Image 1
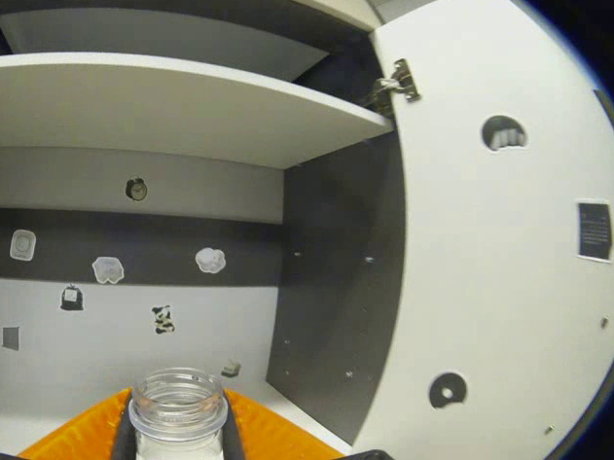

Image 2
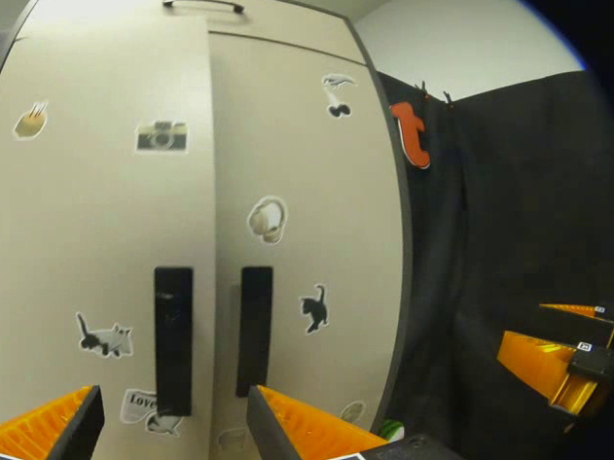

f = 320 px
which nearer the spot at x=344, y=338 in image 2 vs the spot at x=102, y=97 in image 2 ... The spot at x=102, y=97 in image 2
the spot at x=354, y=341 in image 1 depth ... 355 millimeters
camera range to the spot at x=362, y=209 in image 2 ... 352 millimeters
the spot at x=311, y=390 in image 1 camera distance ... 401 millimeters
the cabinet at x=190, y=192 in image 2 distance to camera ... 223 millimeters
